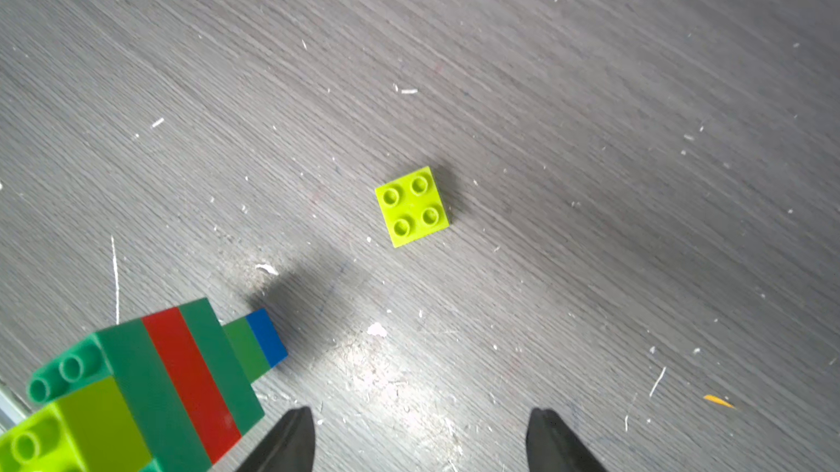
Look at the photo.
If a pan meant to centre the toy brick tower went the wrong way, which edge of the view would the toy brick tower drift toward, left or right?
left
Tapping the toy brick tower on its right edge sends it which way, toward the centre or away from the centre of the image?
away from the centre
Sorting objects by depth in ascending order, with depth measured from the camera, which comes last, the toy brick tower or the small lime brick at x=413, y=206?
the small lime brick
